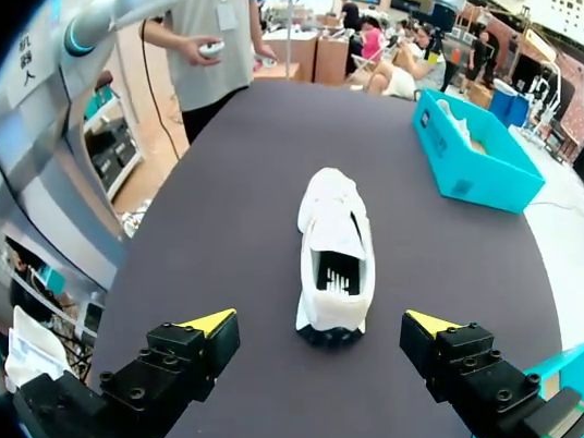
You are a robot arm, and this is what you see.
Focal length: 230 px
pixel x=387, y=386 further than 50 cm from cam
no

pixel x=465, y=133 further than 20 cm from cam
yes

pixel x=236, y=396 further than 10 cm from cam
yes

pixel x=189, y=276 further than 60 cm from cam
no

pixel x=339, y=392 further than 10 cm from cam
yes

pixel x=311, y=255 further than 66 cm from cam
no

